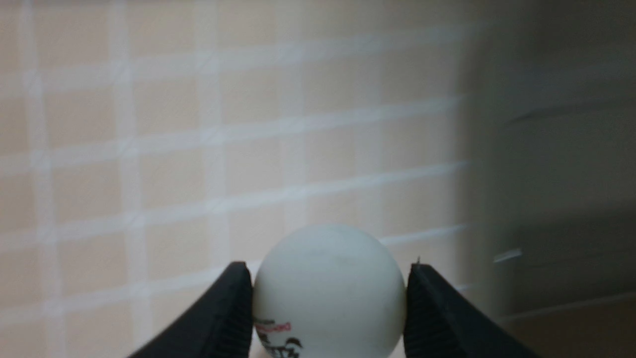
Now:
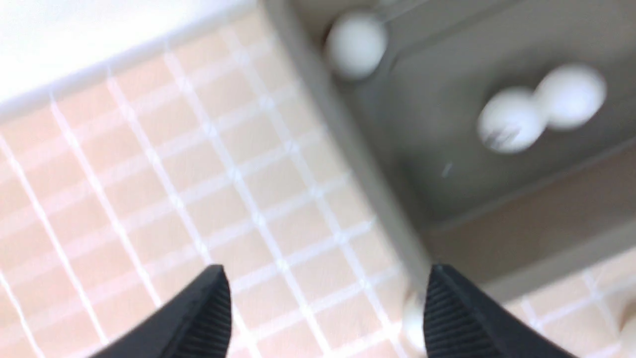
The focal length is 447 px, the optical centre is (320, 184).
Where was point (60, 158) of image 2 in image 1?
[93, 94]
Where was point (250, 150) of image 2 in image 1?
[326, 162]
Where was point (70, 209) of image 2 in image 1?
[86, 160]
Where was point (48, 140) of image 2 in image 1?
[84, 66]
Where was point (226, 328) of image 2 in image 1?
on the gripper
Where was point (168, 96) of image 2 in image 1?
[252, 67]
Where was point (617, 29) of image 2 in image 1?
out of view
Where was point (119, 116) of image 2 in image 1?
[185, 69]
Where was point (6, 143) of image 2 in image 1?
[24, 49]
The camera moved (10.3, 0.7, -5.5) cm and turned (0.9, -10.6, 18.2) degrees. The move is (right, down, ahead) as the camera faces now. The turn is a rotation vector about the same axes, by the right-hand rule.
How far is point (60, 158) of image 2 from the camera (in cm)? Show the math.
In image 1: (93, 94)
Lens distortion: small
Corrected for the turn = (93, 94) rotated by (-0.9, 10.6, -18.2) degrees = (174, 165)
Shift in x = 174 - 60 = 114 px
Pixels from centre = 174 - 320 = -146 px
Depth = (focal length * move right - pixels from centre * move ahead) / shift = (447 * 10.3 - (-146) * (-5.5)) / 114 = (4604.1 - 803) / 114 = 3801.1 / 114 = 33.3 cm
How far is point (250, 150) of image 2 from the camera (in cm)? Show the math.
In image 1: (326, 162)
Lens distortion: small
Corrected for the turn = (326, 162) rotated by (-0.9, 10.6, -18.2) degrees = (402, 155)
Shift in x = 402 - 250 = 152 px
Pixels from centre = 402 - 320 = 82 px
Depth = (focal length * move right - pixels from centre * move ahead) / shift = (447 * 10.3 - 82 * (-5.5)) / 152 = (4604.1 - (-451)) / 152 = 5055.1 / 152 = 33.3 cm
